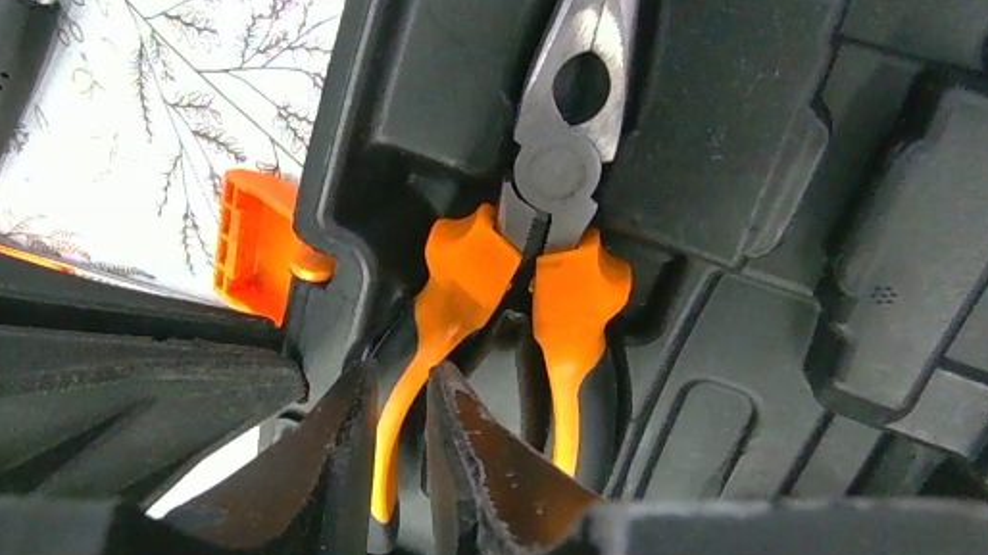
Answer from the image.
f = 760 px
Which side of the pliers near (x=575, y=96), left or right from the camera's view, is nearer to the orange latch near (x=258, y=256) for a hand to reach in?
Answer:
left
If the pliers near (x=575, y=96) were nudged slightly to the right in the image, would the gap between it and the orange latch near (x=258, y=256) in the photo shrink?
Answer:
no
